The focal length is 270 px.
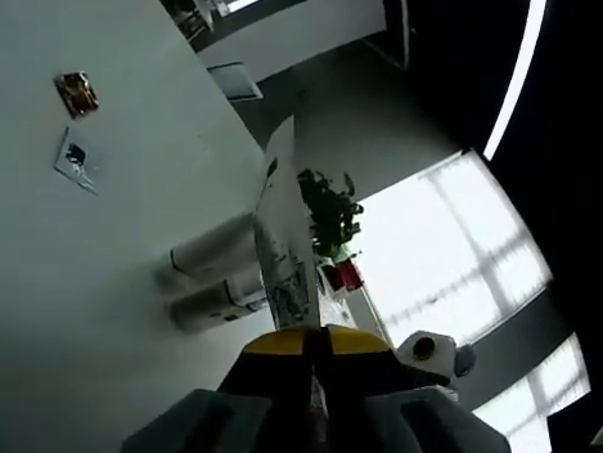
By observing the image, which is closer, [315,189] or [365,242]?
[315,189]

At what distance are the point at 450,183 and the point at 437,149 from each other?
0.420 meters

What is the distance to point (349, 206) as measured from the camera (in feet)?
3.745

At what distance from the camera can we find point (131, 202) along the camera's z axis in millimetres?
285

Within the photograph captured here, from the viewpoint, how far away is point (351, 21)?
7.910ft

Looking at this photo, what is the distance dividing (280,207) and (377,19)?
137.69 inches

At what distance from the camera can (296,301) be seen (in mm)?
109

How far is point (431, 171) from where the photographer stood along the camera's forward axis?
8.663 ft

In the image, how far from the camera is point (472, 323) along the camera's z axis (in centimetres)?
207.5

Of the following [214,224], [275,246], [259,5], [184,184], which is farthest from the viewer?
[259,5]

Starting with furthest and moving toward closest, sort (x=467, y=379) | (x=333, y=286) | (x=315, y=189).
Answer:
(x=467, y=379), (x=333, y=286), (x=315, y=189)

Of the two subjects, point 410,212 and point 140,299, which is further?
point 410,212

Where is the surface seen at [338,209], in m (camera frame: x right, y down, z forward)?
(0.151, -0.070, 1.093)

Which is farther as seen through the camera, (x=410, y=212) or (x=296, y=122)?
(x=296, y=122)

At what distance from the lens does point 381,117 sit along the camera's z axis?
9.657 feet

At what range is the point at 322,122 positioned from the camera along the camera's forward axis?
309.7 centimetres

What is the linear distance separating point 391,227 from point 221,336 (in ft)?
8.126

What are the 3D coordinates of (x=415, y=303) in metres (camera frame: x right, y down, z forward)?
(1.059, 0.735, 2.319)

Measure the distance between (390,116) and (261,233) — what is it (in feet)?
10.721

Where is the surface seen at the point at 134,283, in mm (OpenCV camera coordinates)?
(-173, 63, 239)

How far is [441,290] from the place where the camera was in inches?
89.53

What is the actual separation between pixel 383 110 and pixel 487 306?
2504 millimetres

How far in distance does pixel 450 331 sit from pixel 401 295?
2.012ft
